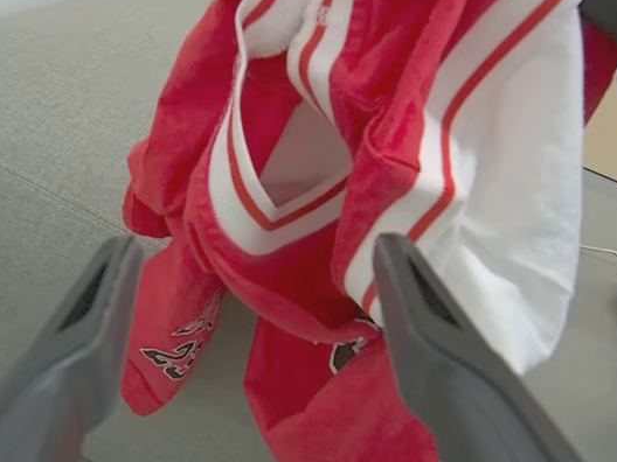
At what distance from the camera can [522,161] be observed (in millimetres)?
185

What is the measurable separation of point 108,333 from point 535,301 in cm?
14.0

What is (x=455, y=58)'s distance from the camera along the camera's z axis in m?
0.180

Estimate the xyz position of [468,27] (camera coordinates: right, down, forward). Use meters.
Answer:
(0.048, -0.062, 0.177)

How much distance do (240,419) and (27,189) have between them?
0.227m

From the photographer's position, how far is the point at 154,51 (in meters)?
0.534

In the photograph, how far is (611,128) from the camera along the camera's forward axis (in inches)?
62.33

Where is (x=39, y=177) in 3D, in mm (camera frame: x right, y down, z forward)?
(-199, -39, 403)

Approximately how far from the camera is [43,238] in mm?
397

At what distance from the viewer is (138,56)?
51.8 centimetres

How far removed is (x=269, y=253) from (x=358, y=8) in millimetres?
85

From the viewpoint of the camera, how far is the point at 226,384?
392mm

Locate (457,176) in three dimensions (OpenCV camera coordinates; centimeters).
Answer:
(4.5, -1.7, 18.2)

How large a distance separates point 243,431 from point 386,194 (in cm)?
28.9

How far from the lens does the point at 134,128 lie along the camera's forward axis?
0.446 m

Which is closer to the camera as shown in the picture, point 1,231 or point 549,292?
point 549,292

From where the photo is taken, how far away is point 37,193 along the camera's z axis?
0.399 meters

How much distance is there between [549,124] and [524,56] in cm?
2.2

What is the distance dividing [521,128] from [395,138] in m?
0.045
